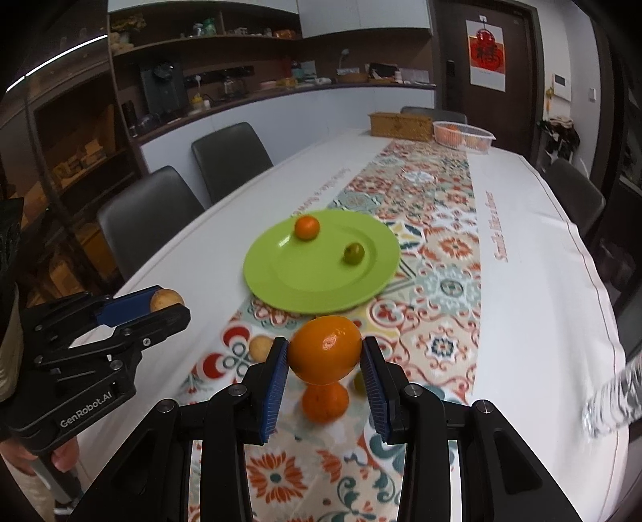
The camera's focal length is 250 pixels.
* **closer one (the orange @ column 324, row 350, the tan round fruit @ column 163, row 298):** orange
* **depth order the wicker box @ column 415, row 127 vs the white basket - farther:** wicker box
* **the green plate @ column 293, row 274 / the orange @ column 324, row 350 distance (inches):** 9.5
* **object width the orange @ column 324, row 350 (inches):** 1.5
